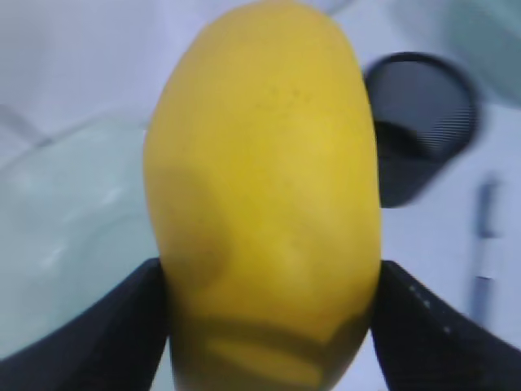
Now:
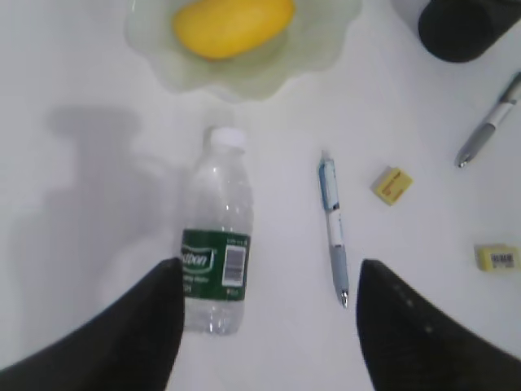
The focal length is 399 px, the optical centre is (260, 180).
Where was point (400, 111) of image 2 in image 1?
hidden
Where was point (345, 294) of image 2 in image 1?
out of view
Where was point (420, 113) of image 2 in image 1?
hidden
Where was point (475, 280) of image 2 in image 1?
out of view
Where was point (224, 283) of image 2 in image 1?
out of view
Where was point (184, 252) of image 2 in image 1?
out of view
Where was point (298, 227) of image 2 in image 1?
out of view
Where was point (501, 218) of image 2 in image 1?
out of view
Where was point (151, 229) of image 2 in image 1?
out of view
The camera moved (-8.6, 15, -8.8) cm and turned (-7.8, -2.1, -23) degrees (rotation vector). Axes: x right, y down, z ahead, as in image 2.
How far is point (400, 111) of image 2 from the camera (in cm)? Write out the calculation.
Match in image 1: hidden, so can't triangulate
Estimated depth ≈ 40.2 cm
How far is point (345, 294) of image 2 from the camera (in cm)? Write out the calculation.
Match in image 1: out of view, so can't triangulate
Estimated depth ≈ 35.6 cm
